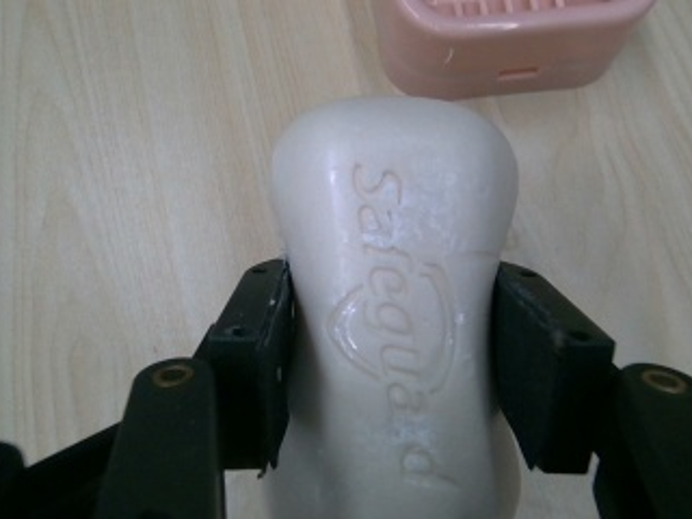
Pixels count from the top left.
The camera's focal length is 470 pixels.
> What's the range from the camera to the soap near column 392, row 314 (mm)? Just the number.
71
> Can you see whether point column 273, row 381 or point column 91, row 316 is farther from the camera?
point column 91, row 316
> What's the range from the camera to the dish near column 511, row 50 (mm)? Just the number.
144
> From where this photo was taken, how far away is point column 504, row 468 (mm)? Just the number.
79
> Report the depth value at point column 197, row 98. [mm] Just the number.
172
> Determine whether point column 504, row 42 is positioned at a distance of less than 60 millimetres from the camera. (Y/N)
N
